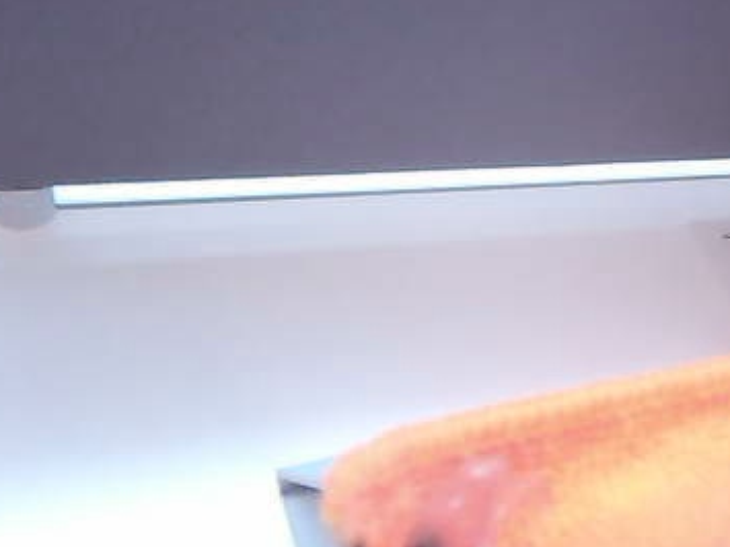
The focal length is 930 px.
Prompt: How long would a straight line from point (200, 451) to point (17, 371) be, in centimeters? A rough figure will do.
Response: About 7 cm apart.

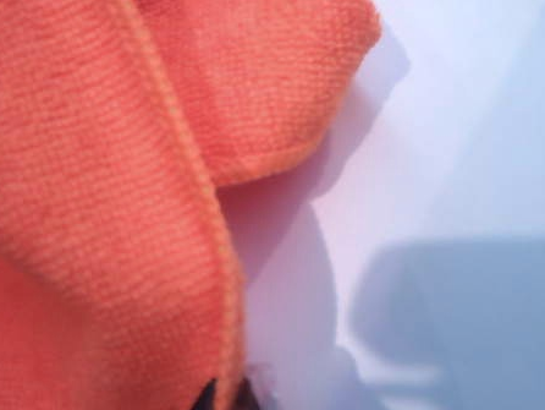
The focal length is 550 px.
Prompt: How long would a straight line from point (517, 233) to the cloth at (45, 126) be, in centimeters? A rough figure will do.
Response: About 11 cm apart.

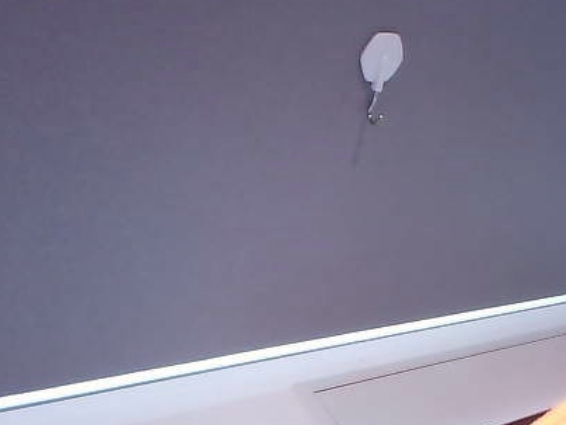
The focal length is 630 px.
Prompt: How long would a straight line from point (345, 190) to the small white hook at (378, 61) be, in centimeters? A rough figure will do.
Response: About 9 cm apart.

